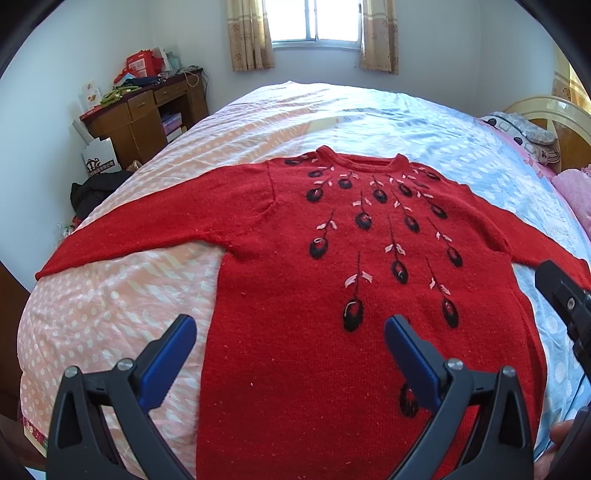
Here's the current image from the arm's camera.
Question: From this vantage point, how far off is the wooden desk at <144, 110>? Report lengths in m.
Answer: 1.141m

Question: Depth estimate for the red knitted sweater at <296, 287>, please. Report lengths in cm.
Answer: 19.9cm

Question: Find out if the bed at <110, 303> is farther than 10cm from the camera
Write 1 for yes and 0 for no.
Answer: 1

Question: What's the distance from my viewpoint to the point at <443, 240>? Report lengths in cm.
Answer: 22.9cm

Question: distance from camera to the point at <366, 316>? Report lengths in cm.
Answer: 17.7cm

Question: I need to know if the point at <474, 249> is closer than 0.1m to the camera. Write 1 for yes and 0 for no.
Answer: 0

